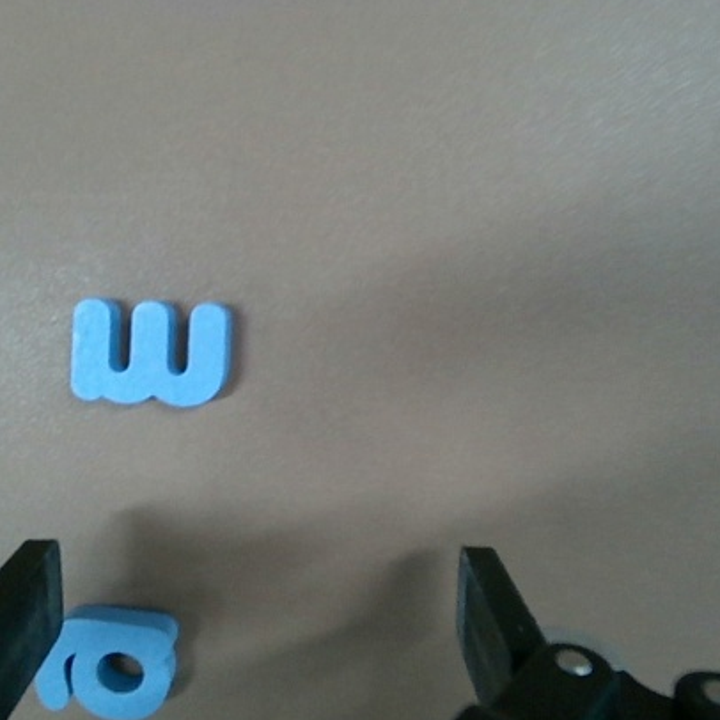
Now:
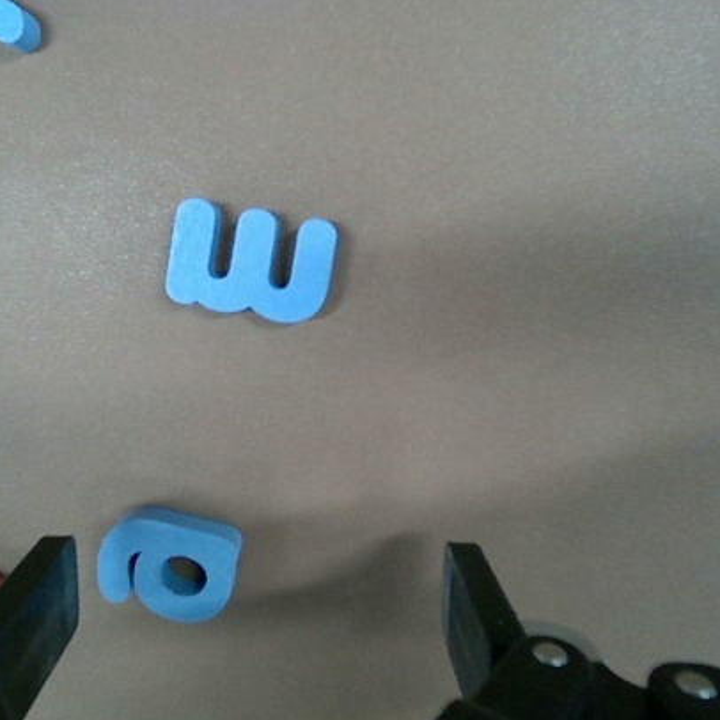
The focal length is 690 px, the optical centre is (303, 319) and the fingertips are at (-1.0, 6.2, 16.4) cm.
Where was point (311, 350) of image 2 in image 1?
[221, 427]
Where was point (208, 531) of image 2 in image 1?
[140, 623]
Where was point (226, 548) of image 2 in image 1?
[159, 639]
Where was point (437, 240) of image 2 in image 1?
[327, 305]
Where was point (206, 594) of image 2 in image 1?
[145, 689]
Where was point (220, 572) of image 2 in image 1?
[156, 663]
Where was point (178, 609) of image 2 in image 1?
[118, 708]
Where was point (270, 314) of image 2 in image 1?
[174, 400]
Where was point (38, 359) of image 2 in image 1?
out of view
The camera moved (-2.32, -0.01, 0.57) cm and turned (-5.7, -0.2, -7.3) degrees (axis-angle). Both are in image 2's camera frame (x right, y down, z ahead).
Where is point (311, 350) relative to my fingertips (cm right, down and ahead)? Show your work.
Same point in image 1: (221, 427)
Lens distortion: small
With the camera's turn undone = (221, 427) rotated by (5.7, 0.2, 7.3) degrees = (216, 347)
Shift in x = 216 - 311 = -95 px
Pixels from centre = 216 - 303 = -87 px
Depth = (focal length * move right - pixels from centre * move ahead) / shift = (690 * (-2.32) - (-87) * 0.57) / (-95) = (-1600.8 - (-49.59)) / (-95) = -1551.21 / (-95) = 16.3 cm
Right of the camera = (x - centre x) * depth / focal length = (311 - 303) * 16.3 / 690 = 0.2 cm
Down from the camera = (y - centre y) * depth / focal length = (350 - 319) * 16.3 / 690 = 0.7 cm
Offset = (right, down, depth) - fingertips = (0.2, 0.7, 16.3) - (-1.0, 6.2, 16.4) = (1.2, -5.5, -0.1) cm
Would closing now pinch that exact spot? no
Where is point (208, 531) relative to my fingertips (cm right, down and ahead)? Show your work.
Same point in image 1: (140, 623)
Lens distortion: small
With the camera's turn undone = (140, 623) rotated by (5.7, 0.2, 7.3) degrees = (117, 522)
Shift in x = 117 - 208 = -91 px
Pixels from centre = 117 - 303 = -186 px
Depth = (focal length * move right - pixels from centre * move ahead) / shift = (690 * (-2.32) - (-186) * 0.57) / (-91) = (-1600.8 - (-106.02)) / (-91) = -1494.78 / (-91) = 16.4 cm
Right of the camera = (x - centre x) * depth / focal length = (208 - 303) * 16.4 / 690 = -2.3 cm
Down from the camera = (y - centre y) * depth / focal length = (531 - 319) * 16.4 / 690 = 5.0 cm
Offset = (right, down, depth) - fingertips = (-2.3, 5.0, 16.4) - (-1.0, 6.2, 16.4) = (-1.3, -1.2, 0.0) cm
Would closing now pinch that exact spot? maybe
